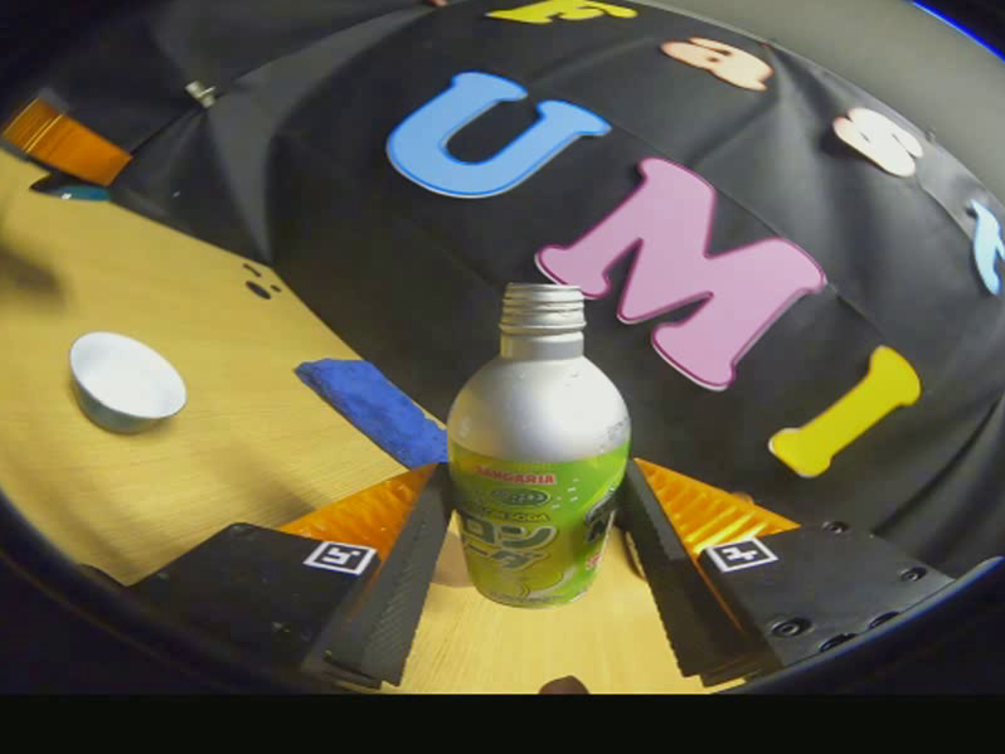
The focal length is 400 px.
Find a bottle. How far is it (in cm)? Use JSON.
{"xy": [540, 427], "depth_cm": 11.5}
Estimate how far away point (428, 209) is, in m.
0.568
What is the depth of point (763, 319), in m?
0.524
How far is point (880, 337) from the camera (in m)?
0.496
